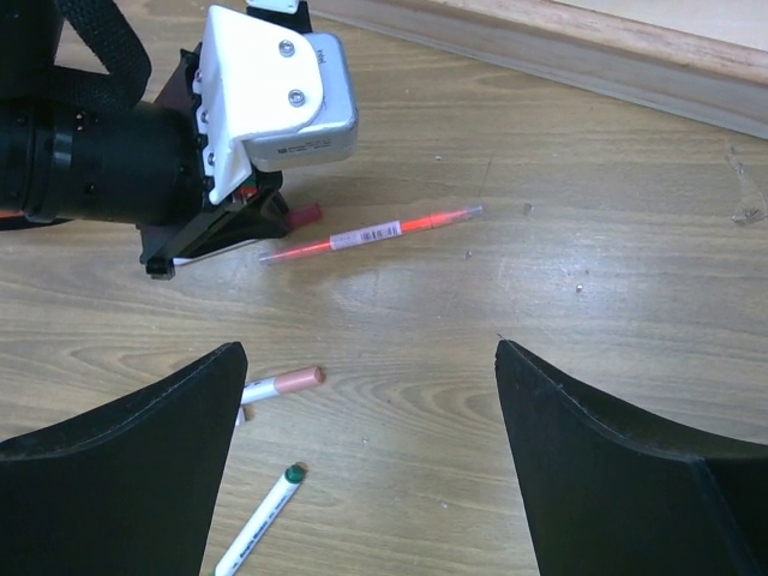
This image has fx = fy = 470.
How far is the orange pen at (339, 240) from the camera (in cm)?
32.6
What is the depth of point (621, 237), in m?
0.29
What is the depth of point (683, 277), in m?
0.28
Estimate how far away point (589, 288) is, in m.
0.29
